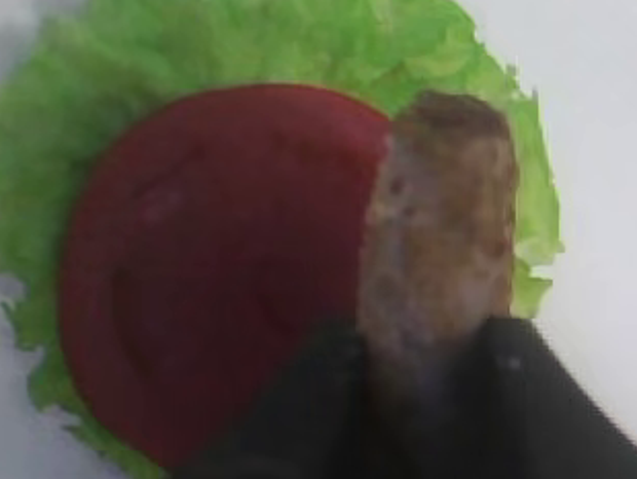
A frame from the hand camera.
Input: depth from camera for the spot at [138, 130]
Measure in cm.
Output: Roughly 19 centimeters.
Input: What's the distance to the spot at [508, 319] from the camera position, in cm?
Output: The spot at [508, 319] sits about 12 centimeters away.
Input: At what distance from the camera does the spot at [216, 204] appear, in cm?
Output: Around 20 centimeters.
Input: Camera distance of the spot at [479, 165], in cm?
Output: Depth: 12 centimeters.
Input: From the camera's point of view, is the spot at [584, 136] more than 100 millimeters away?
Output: yes
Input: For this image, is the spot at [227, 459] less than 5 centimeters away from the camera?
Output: no
